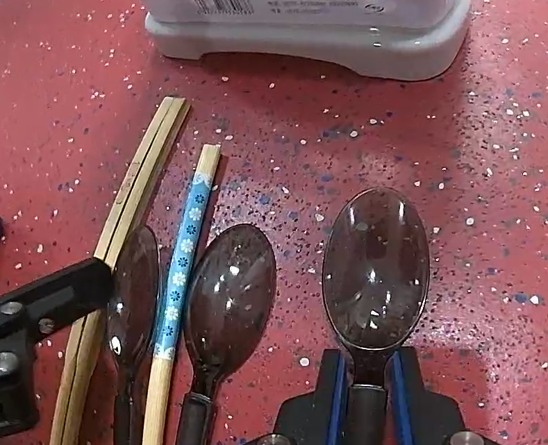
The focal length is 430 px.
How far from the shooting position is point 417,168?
0.143m

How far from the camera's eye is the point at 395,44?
0.144 meters

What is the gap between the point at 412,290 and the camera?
0.404 ft

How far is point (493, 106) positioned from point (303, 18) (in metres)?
0.081

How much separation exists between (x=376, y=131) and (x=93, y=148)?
0.440 ft

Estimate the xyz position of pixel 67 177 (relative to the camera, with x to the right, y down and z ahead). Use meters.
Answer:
(-0.104, -0.023, 0.194)

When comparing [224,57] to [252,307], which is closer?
[252,307]

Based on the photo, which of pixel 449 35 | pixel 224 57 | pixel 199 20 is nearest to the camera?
pixel 449 35

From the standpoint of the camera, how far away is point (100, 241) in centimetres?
16.2

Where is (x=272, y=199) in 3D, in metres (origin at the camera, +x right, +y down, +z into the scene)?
(-0.001, -0.008, 0.154)

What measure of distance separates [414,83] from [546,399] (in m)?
0.126

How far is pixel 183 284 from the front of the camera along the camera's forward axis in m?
0.145

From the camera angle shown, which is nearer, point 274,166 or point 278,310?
point 278,310

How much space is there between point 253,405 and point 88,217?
0.110 metres

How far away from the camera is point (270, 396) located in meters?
0.127

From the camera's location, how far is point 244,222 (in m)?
0.154

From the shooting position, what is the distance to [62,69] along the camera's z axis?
24.0 centimetres

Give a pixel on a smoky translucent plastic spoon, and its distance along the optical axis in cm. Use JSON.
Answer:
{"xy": [375, 269], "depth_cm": 12.8}
